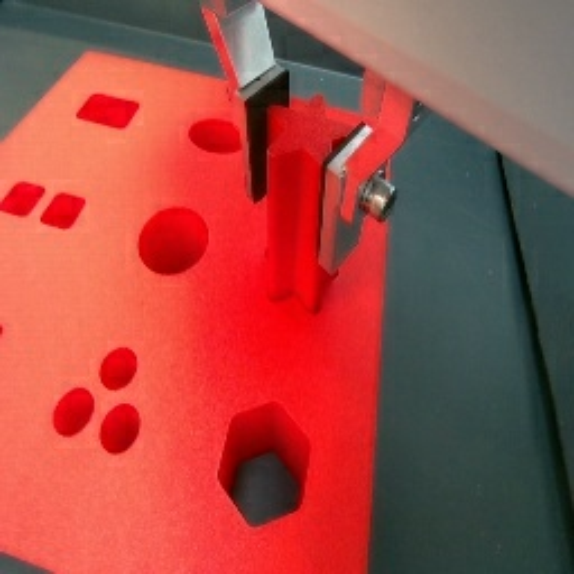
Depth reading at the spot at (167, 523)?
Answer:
12 cm.
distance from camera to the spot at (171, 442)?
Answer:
13 cm.
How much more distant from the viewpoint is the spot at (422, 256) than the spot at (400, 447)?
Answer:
6 cm.
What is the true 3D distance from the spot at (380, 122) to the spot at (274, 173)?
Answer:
4 cm.
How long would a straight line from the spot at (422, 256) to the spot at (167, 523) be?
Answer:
21 cm.
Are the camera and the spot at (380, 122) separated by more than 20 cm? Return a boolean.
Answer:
False
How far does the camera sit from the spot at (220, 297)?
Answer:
17 cm.
